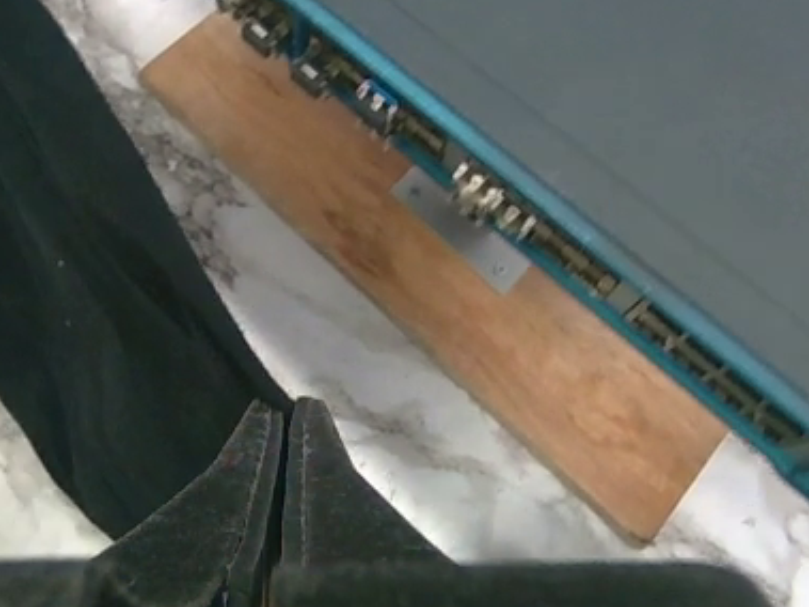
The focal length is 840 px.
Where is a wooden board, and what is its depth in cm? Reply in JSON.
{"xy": [624, 434], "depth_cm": 53.2}
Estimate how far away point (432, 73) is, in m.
0.250
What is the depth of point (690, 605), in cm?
3.3
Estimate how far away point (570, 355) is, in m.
0.540
